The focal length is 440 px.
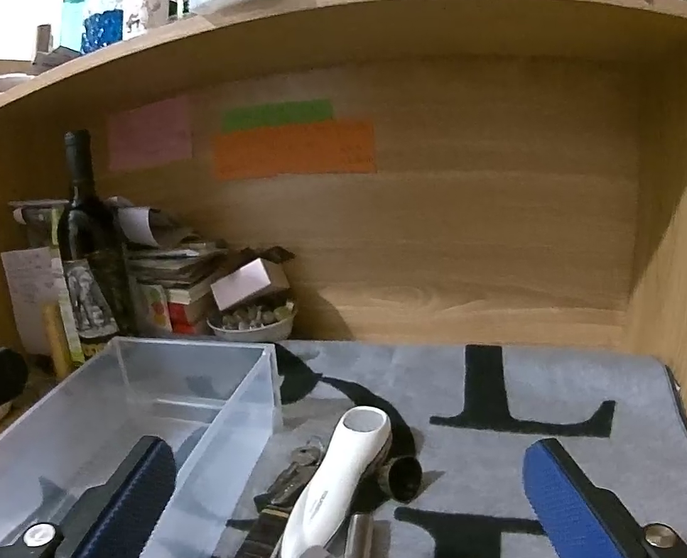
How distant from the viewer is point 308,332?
56.9cm

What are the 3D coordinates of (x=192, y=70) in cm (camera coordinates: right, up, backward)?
(-15.6, 22.2, -40.5)

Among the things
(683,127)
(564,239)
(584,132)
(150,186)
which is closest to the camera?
(683,127)

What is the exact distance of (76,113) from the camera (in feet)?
1.640

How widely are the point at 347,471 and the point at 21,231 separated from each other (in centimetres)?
52.9

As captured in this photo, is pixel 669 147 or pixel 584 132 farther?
pixel 584 132

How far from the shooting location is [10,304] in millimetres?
461

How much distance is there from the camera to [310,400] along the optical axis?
15.64 inches

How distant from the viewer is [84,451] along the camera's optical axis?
0.299m

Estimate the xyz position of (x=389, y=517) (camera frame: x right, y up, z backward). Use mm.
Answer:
(30, -154, -254)

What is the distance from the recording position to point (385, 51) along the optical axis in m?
0.406

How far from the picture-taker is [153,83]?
426 millimetres

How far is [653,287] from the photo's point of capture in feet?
1.270

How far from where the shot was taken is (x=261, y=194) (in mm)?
535

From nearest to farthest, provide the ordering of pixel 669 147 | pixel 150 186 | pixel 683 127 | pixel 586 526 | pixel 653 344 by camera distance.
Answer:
pixel 586 526, pixel 683 127, pixel 669 147, pixel 653 344, pixel 150 186

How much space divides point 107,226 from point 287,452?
292mm

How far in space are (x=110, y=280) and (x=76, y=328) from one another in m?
0.071

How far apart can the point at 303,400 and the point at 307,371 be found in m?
0.052

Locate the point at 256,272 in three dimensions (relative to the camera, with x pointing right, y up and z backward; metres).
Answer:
(-0.098, 0.008, -0.487)

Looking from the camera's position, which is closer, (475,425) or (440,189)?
(475,425)

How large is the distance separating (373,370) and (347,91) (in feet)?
1.026

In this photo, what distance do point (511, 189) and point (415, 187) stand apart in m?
0.110
